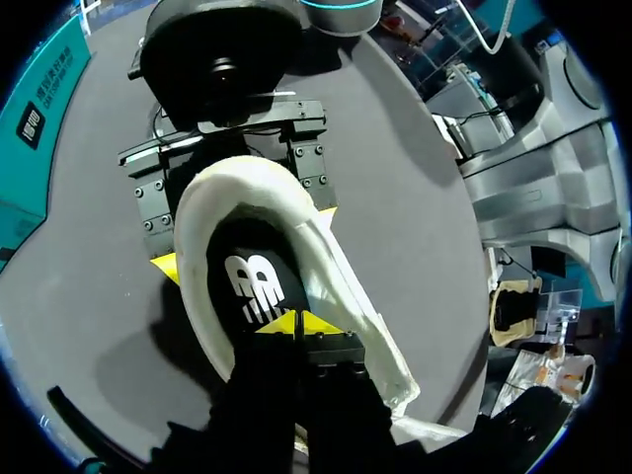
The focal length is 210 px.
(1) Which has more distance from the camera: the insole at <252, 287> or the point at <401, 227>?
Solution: the point at <401, 227>
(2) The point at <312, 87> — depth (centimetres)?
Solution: ~21.5 cm
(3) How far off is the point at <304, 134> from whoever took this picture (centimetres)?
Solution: ~11.9 cm
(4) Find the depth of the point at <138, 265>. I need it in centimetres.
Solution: ~13.4 cm
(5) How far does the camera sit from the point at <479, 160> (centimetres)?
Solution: ~49.9 cm
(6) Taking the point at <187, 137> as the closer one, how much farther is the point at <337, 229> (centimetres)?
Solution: ~9.8 cm
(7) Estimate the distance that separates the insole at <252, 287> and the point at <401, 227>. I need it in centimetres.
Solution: ~17.7 cm
